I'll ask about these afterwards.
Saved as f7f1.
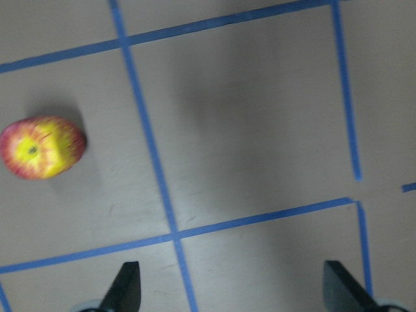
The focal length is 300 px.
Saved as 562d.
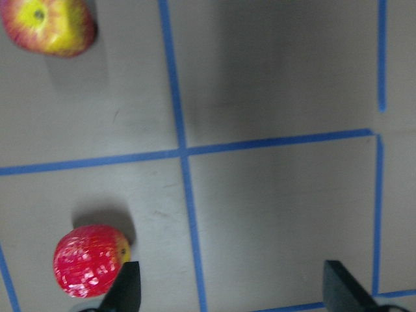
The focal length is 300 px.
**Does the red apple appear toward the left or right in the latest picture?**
Left

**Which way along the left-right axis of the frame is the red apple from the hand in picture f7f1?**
Left

